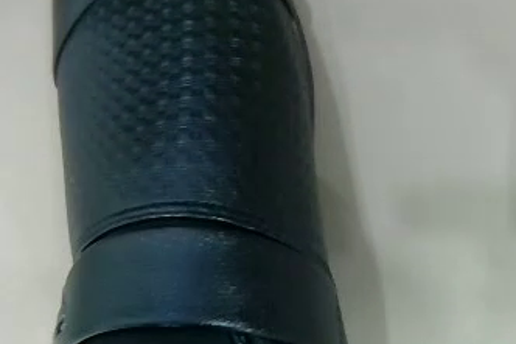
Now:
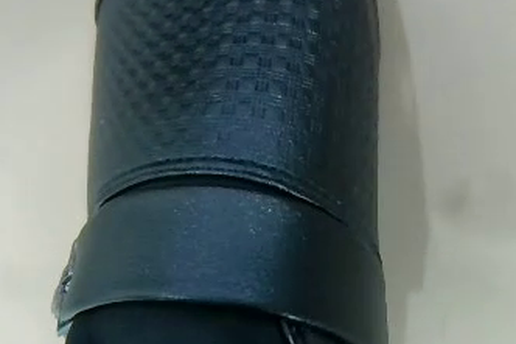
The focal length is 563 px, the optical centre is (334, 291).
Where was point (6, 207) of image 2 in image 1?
out of view
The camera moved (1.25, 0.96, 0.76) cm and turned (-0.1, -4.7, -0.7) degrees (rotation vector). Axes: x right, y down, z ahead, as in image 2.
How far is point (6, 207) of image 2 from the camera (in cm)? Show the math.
Match in image 1: out of view, so can't triangulate
Estimated depth ≈ 22.4 cm
